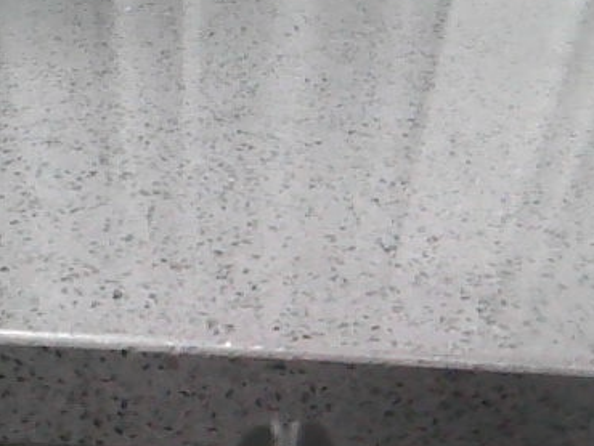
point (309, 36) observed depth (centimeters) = 37.2
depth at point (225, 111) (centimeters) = 30.1
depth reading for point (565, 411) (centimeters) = 20.8
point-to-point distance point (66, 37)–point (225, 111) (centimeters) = 9.3
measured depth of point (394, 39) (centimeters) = 37.9
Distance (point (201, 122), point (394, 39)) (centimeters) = 12.9
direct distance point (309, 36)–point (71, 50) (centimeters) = 10.8
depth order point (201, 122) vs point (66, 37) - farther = point (66, 37)
